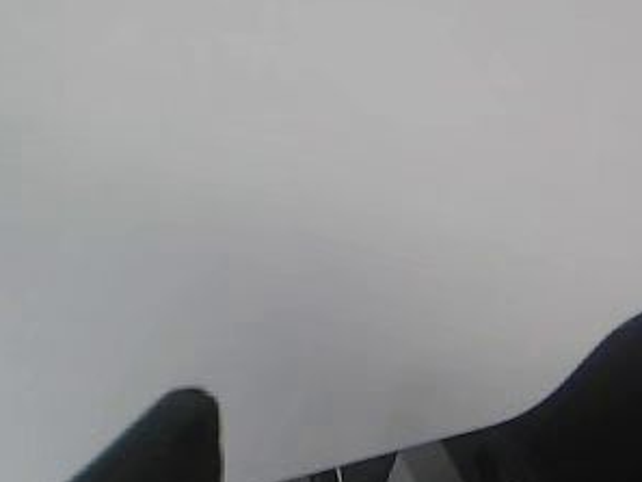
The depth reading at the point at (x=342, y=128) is 331 mm.
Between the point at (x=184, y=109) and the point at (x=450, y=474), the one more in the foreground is the point at (x=184, y=109).
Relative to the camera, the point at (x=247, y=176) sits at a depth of 331 mm.
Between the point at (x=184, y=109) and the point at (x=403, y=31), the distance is 71 mm.
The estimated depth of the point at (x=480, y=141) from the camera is 334 mm.
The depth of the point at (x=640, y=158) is 337 mm.
